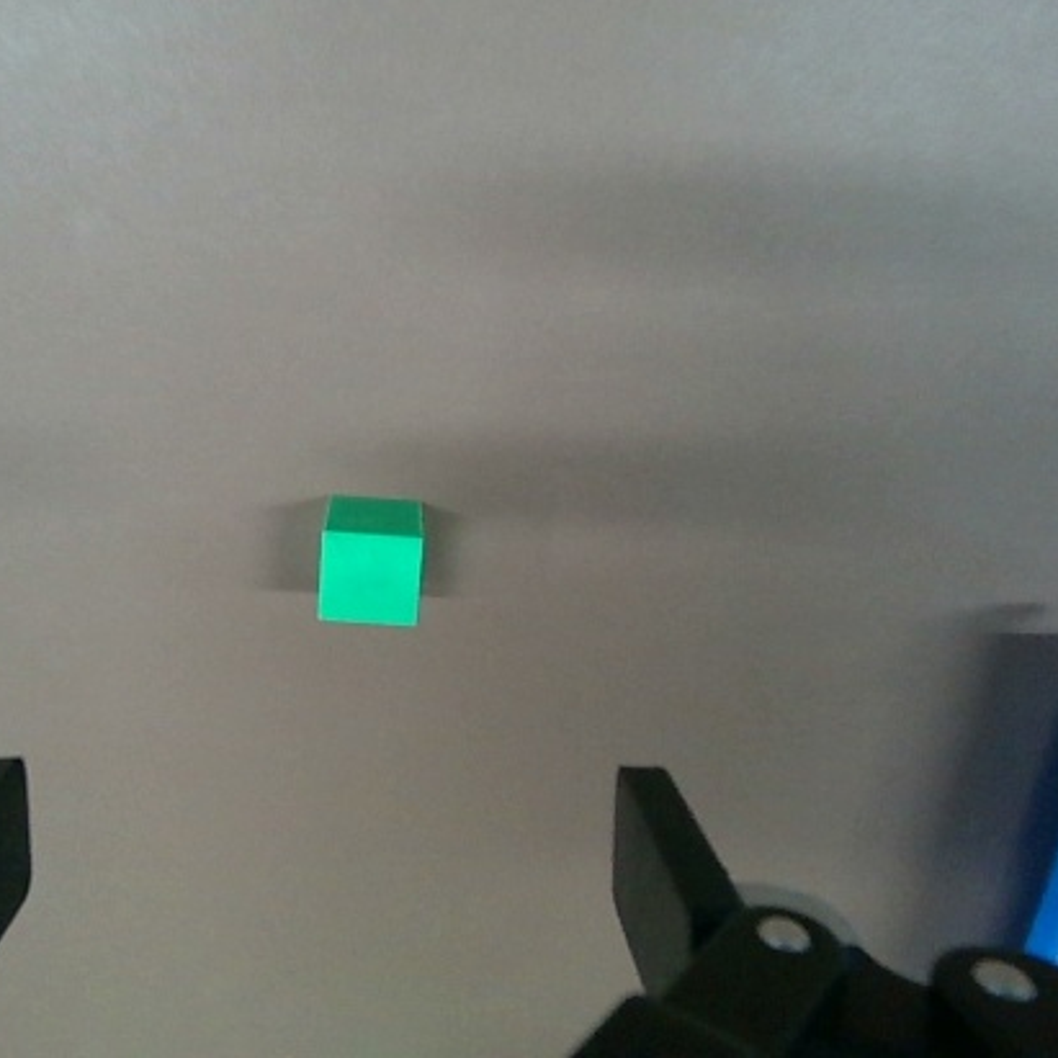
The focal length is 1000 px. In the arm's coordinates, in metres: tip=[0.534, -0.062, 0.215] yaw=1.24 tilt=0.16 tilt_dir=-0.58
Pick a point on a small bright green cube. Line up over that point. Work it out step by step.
Small bright green cube: at (369, 536)
Going straight down, the gripper lands at: (375, 505)
Error right in the image ≈ -0.001 m
Error up in the image ≈ -0.007 m
Image right, in the arm's axes = (cos(yaw), sin(yaw)) = (cos(1.24), sin(1.24)) = (0.325, 0.946)
Image up, in the arm's axes = (-sin(yaw), cos(yaw)) = (-0.946, 0.325)
Move = error right × image right + error up × image up = -0.001 × (0.325, 0.946) + (-0.007) × (-0.946, 0.325) = (0.006, -0.003) m
New position = tip + move = (0.534, -0.062) + (0.006, -0.003) = (0.540, -0.065) m
Distance to move = √(0.006² + (-0.003)²) = 0.007 m
Lined up to begin with (within 0.02 m)? 0.007 < 0.02, so yes
